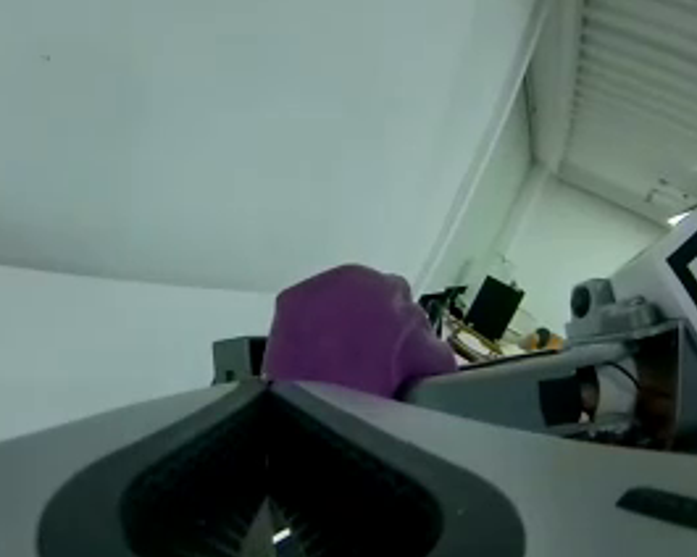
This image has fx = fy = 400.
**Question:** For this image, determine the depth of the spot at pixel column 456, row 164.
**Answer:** 1.71 meters

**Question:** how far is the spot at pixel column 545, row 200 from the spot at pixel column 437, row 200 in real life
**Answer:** 4.35 meters

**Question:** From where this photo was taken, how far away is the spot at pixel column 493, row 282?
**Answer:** 4.09 meters

